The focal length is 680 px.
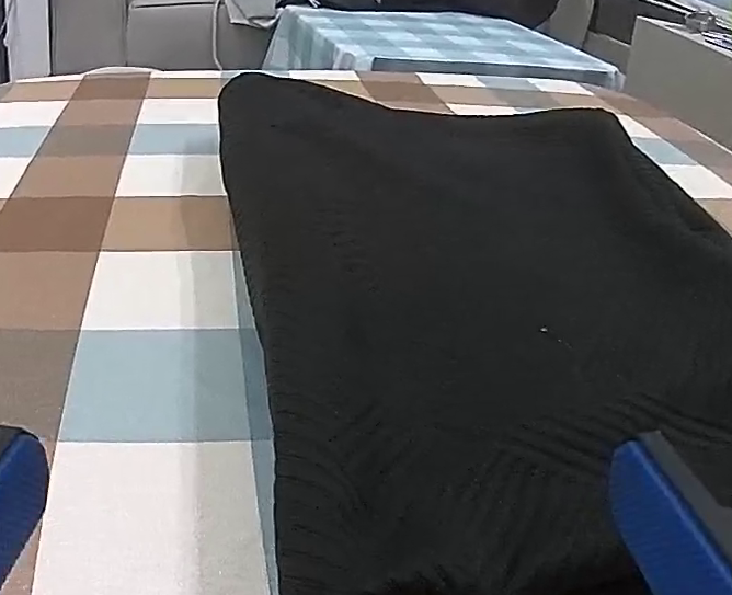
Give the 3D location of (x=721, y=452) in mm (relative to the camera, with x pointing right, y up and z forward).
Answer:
(137, -62, 230)

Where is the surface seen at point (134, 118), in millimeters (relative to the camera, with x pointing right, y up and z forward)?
(-199, 152, 543)

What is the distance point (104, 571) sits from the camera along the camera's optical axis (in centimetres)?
19.0

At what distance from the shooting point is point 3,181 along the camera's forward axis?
1.371ft

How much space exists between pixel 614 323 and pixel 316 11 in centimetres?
161.2

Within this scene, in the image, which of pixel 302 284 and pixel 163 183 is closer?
pixel 302 284

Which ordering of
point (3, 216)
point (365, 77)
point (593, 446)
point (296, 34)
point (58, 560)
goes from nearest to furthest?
point (58, 560)
point (593, 446)
point (3, 216)
point (365, 77)
point (296, 34)

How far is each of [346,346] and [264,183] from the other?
153mm

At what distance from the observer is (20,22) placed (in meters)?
1.763

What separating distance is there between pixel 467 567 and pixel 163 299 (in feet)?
0.671

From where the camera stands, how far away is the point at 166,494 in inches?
8.71

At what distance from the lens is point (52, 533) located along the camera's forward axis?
19.8cm

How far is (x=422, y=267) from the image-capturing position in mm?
337

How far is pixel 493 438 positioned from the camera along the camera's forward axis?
0.242 m

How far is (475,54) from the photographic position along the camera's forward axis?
1420 mm

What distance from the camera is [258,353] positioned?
0.976 feet

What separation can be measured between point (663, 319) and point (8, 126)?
0.520m

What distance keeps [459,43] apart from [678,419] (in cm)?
142.8

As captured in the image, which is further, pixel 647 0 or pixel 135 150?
pixel 647 0

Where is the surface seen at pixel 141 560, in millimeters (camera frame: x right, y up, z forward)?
(-70, -86, 197)

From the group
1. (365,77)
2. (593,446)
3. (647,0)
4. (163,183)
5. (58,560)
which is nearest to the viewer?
(58,560)

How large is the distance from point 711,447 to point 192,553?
0.630 feet

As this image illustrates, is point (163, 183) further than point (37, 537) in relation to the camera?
Yes
